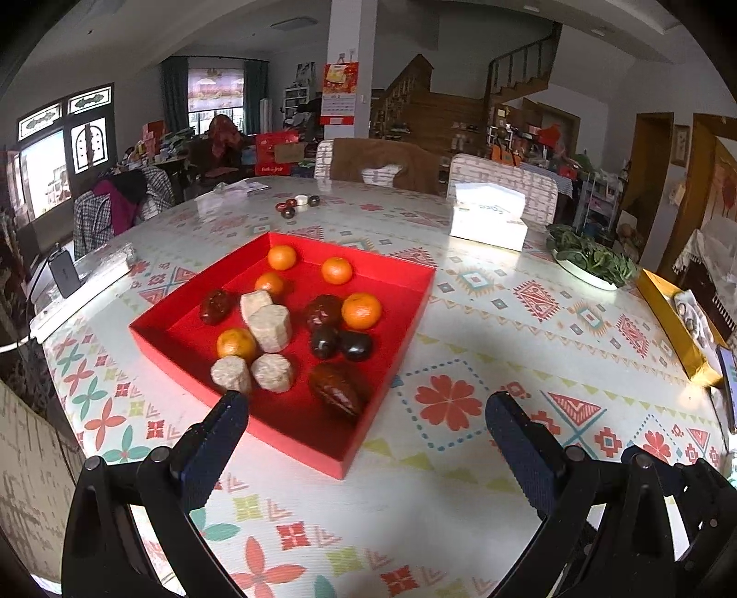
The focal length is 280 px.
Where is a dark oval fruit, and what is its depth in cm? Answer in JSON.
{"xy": [357, 345], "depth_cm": 22.4}
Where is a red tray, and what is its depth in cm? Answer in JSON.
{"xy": [313, 433], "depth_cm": 18.0}
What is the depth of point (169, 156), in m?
2.577
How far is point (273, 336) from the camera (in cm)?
22.4
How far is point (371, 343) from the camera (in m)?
0.229
